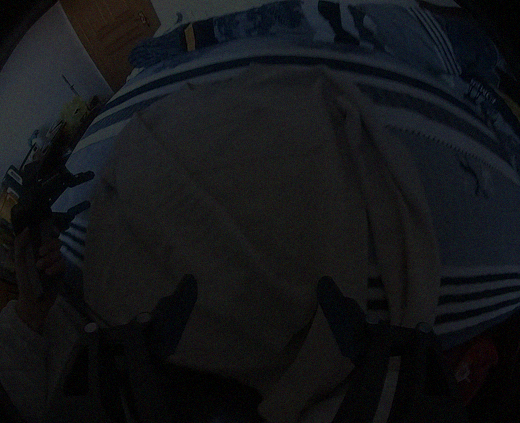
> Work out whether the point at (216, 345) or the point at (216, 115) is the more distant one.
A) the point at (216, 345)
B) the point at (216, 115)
B) the point at (216, 115)
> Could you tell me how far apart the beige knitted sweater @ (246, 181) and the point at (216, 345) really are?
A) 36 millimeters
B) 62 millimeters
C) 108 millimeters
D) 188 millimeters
D) 188 millimeters
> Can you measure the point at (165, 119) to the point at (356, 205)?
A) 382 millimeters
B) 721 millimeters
A) 382 millimeters
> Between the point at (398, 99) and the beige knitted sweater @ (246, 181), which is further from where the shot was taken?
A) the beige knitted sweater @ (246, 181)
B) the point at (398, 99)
B) the point at (398, 99)
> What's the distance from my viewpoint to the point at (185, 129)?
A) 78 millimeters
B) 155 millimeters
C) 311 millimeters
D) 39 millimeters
C) 311 millimeters
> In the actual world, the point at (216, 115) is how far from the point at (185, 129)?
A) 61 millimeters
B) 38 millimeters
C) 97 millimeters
A) 61 millimeters
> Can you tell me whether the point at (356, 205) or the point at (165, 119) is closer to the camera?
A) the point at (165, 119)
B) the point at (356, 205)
B) the point at (356, 205)
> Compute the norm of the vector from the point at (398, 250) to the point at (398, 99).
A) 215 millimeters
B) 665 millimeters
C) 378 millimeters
C) 378 millimeters
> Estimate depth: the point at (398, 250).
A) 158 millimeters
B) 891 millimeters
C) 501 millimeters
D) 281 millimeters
A) 158 millimeters
